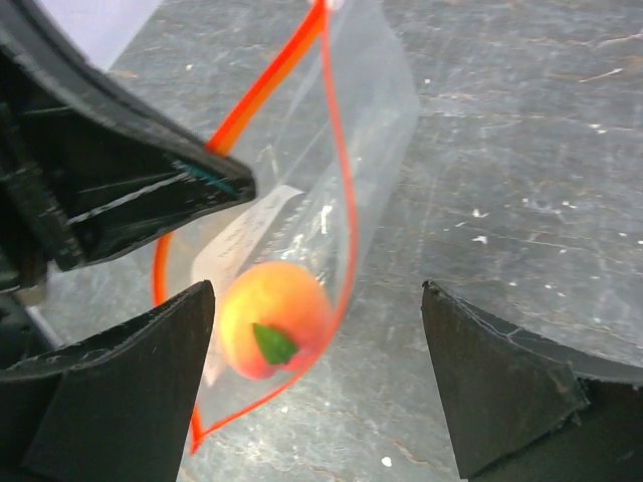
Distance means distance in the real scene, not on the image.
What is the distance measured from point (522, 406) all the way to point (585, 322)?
281 mm

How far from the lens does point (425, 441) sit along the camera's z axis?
31.0cm

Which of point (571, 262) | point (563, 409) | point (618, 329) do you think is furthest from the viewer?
point (571, 262)

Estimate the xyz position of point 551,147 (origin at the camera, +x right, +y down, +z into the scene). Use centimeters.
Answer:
(20.7, -8.6, 35.0)

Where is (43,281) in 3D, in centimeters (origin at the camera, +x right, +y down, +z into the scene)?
(-9.5, 1.4, 13.3)

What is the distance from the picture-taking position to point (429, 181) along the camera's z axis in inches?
14.86

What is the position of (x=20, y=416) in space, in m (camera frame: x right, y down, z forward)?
(-0.041, 0.024, 0.053)

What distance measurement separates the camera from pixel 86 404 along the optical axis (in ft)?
0.222

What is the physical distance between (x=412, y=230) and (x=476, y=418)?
0.280 m

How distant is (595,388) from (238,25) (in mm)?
598

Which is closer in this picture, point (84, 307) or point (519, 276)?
point (519, 276)

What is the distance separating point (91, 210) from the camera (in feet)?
0.484

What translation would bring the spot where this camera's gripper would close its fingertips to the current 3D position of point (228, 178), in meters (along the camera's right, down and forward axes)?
(-0.039, -0.045, 0.021)

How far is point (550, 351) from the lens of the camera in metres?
0.082

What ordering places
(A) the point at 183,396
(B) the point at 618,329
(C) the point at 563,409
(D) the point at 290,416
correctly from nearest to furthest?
(C) the point at 563,409, (A) the point at 183,396, (B) the point at 618,329, (D) the point at 290,416

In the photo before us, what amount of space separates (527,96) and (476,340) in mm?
358

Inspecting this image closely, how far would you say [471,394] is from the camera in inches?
3.94

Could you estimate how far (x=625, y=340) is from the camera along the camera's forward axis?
28.9cm

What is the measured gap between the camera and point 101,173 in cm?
14.3

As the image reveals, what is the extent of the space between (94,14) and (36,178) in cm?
66.5

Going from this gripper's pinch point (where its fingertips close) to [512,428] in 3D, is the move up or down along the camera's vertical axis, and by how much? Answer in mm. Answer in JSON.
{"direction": "down", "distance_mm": 21}

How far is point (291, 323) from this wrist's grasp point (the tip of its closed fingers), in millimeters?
90

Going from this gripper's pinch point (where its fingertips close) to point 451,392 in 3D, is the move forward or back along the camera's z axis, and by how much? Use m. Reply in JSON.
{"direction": "back", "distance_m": 0.035}

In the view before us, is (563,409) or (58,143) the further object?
(58,143)

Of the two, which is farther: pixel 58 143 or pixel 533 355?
pixel 58 143

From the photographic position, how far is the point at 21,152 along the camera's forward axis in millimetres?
114

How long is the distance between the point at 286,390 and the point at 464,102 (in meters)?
0.328
